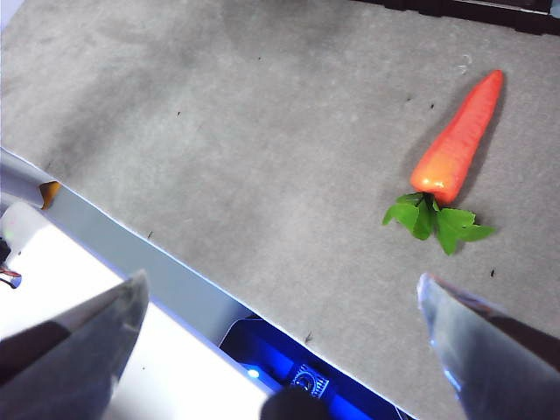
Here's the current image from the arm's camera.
<question>Would moving the gripper 8.7 cm in its pointing direction leave it still before the carrot located at column 460, row 141?</question>
<answer>yes</answer>
<question>Need to know: does aligning with the carrot located at column 460, row 141 require a leftward move of the jaws?</question>
<answer>no</answer>
<question>In the end effector frame, what up/down move lines me up with the carrot located at column 460, row 141? [centimeters] Tell me briefly.</question>
<answer>The carrot located at column 460, row 141 is 0.5 cm up.</answer>
